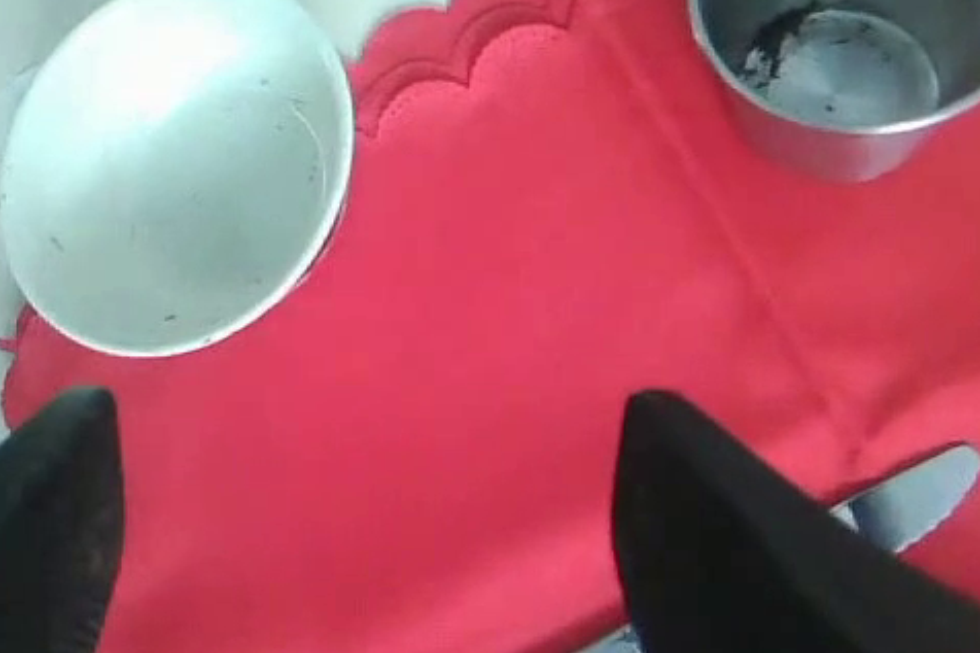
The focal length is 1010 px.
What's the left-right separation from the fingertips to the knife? 145 millimetres right
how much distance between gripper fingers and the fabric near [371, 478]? 209 millimetres
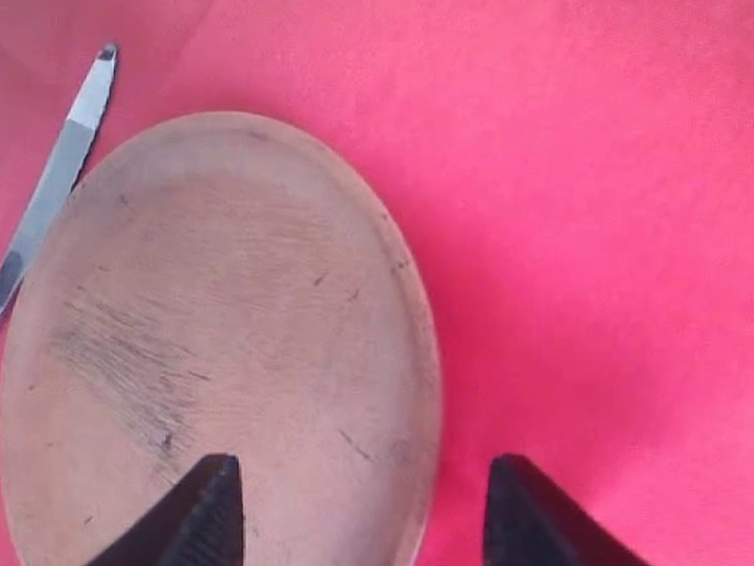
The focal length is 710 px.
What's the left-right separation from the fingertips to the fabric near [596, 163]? 45 millimetres right
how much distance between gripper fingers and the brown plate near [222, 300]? 83 millimetres
